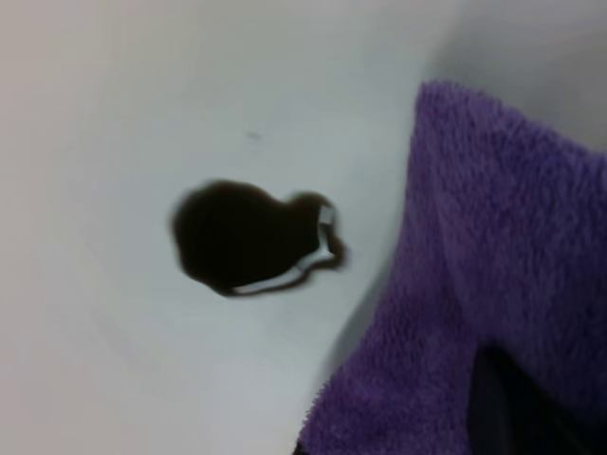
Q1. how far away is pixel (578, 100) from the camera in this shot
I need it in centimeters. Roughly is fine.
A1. It's 16 centimeters away.

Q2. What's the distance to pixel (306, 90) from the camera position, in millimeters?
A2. Depth: 169 millimeters.

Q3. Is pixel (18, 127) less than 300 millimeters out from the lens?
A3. yep

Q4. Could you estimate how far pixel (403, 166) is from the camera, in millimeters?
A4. Looks like 169 millimeters.

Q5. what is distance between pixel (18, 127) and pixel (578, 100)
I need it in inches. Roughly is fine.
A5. Approximately 7 inches.

